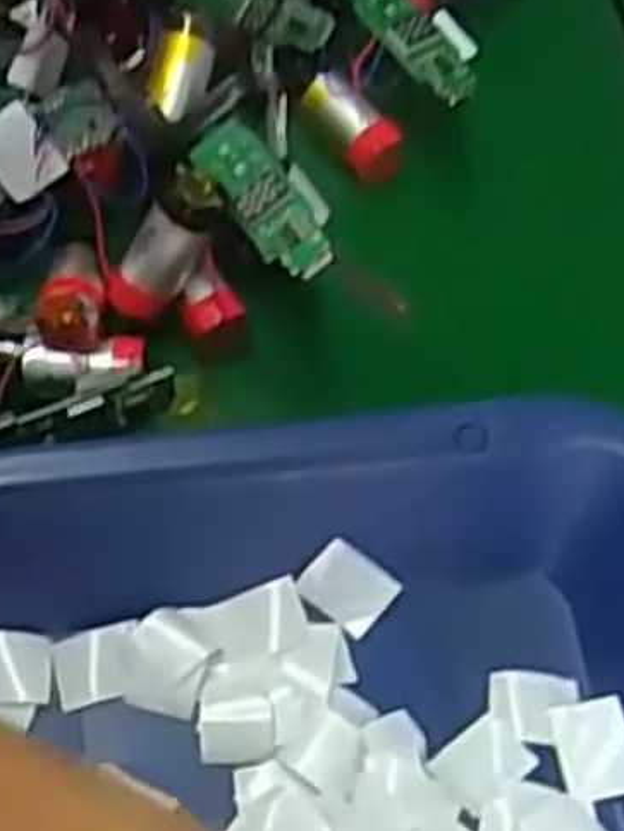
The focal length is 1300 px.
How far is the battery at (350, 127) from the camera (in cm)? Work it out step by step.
Opposite edges: (307, 84), (394, 171)
Physical size: about 3.3 cm
Size in the image = sqrt((394 - 307)^2 + (171 - 84)^2) = 123 px
Depth = focal length * physical size / size in the image = 1300 * 3.3 / 123 = 34.9 cm
